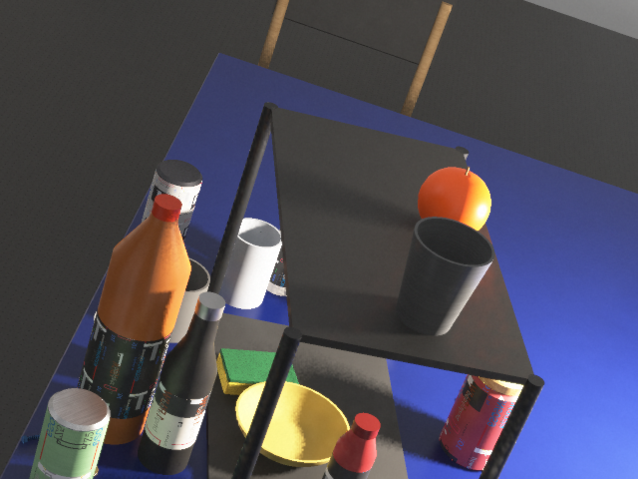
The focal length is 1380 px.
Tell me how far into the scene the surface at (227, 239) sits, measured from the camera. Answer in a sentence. I'd say 1.78 metres.
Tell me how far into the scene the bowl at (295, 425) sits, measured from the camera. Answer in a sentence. I'd say 1.70 metres.
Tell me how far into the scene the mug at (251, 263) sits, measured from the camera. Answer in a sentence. I'd say 1.86 metres.
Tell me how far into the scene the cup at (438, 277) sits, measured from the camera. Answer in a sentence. I'd say 1.33 metres.
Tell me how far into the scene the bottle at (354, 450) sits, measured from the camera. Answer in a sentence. I'd say 1.53 metres.
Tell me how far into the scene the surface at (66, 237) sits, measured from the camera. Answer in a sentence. I'd say 3.50 metres.
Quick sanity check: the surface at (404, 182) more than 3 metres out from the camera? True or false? false
